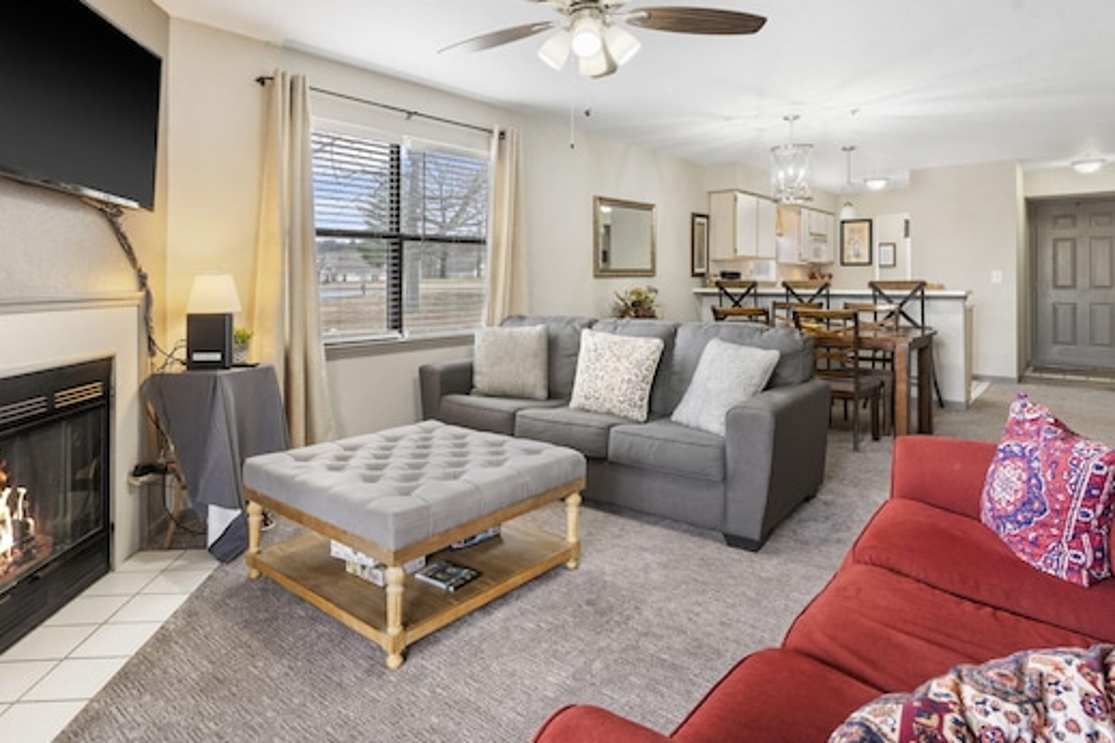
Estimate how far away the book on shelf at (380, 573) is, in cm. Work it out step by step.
Edges: (345, 570), (425, 566)
Real size ≈ 28.2 cm
Size in pixels = √((425 − 345)² + (570 − 566)²) = 80 px
Focal length ≈ 650 px
Depth = focal length × real size / size in pixels = 650 × 28.2 / 80 = 229.1 cm
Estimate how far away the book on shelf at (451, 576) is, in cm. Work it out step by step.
Edges: (415, 577), (479, 573)
Real size ≈ 22.9 cm
Size in pixels = √((479 − 415)² + (577 − 573)²) = 64 px
Depth = focal length × real size / size in pixels = 650 × 22.9 / 64 = 232.6 cm
